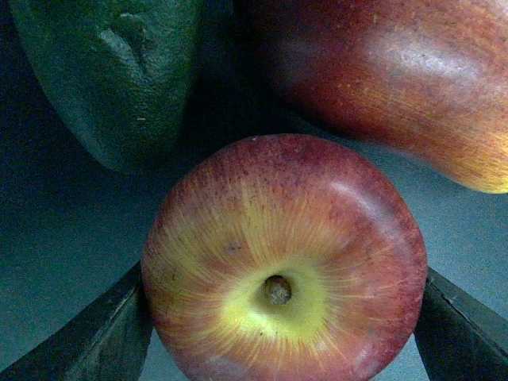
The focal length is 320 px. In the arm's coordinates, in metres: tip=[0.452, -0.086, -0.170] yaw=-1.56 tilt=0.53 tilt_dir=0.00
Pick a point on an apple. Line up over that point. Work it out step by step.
Apple: pixel (284, 257)
Where the gripper would land: (278, 265)
Offset right in the image ≈ -0.002 m
Offset up in the image ≈ 0.008 m
Image right, in the arm's axes = (cos(yaw), sin(yaw)) = (cos(-1.56), sin(-1.56)) = (0.011, -1.000)
Image up, in the arm's axes = (-sin(yaw), cos(yaw)) = (1.000, 0.011)
Move = offset right × image right + offset up × image up = -0.002 × (0.011, -1.000) + 0.008 × (1.000, 0.011) = (0.008, 0.002) m
New position = tip + move = (0.452, -0.086) + (0.008, 0.002) = (0.460, -0.084) m
Length of the move = √(0.008² + 0.002²) = 0.008 m
Lined up to begin with (within 0.02 m)? 0.008 < 0.02, so yes
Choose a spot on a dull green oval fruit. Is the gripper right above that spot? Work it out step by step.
Dull green oval fruit: pixel (112, 61)
Where the gripper would land: (278, 265)
Offset right in the image ≈ -0.046 m
Offset up in the image ≈ 0.057 m
Image right, in the arm's axes = (cos(yaw), sin(yaw)) = (cos(-1.56), sin(-1.56)) = (0.011, -1.000)
Image up, in the arm's axes = (-sin(yaw), cos(yaw)) = (1.000, 0.011)
Move = offset right × image right + offset up × image up = -0.046 × (0.011, -1.000) + 0.057 × (1.000, 0.011) = (0.056, 0.047) m
New position = tip + move = (0.452, -0.086) + (0.056, 0.047) = (0.508, -0.039) m
Length of the move = √(0.056² + 0.047²) = 0.073 m
Lined up (within 0.02 m)? 0.073 ≥ 0.02, so no
